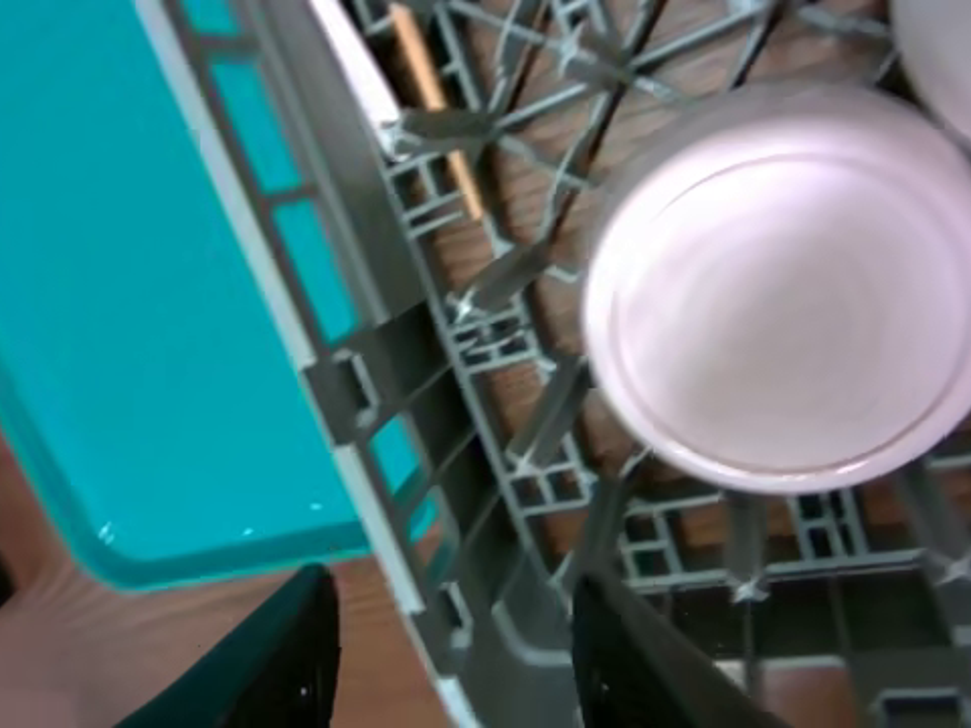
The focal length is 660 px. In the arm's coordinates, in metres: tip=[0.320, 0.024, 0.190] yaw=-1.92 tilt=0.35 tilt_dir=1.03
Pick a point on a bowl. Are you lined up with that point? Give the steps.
Bowl: pixel (800, 284)
Spot straight below the gripper: (581, 358)
Offset right in the picture ≈ 0.053 m
Offset up in the picture ≈ 0.028 m
Picture right, in the arm's axes = (cos(yaw), sin(yaw)) = (cos(-1.92), sin(-1.92)) = (-0.342, -0.940)
Picture up, in the arm's axes = (-sin(yaw), cos(yaw)) = (0.940, -0.342)
Move = offset right × picture right + offset up × picture up = 0.053 × (-0.342, -0.940) + 0.028 × (0.940, -0.342) = (0.008, -0.059) m
New position = tip + move = (0.320, 0.024) + (0.008, -0.059) = (0.328, -0.035) m
Distance to move = √(0.008² + (-0.059)²) = 0.060 m
Lined up (within 0.02 m)? 0.060 ≥ 0.02, so no
